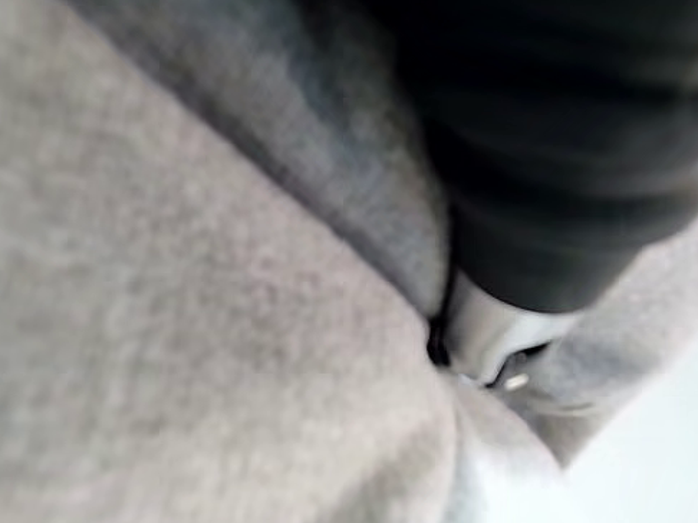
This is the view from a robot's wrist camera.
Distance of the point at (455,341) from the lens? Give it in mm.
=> 91 mm
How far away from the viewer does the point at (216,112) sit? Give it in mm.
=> 65 mm
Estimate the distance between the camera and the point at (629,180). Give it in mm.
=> 60 mm
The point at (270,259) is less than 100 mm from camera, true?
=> yes
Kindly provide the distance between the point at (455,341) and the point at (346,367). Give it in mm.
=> 32 mm
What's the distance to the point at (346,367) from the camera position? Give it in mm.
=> 68 mm
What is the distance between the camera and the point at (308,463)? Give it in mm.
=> 61 mm
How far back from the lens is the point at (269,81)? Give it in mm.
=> 67 mm
